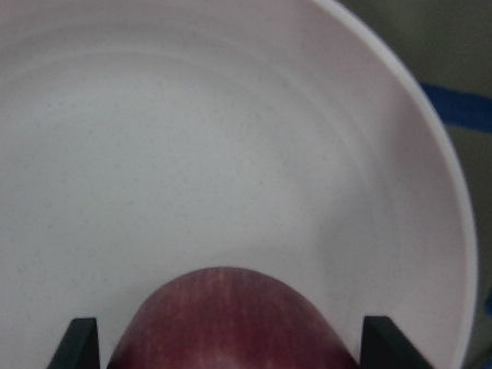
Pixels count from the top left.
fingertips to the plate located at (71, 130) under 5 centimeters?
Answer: no
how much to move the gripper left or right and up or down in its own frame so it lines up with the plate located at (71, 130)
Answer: left: 4.8 centimeters and up: 6.3 centimeters
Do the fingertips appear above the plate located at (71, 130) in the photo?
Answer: no
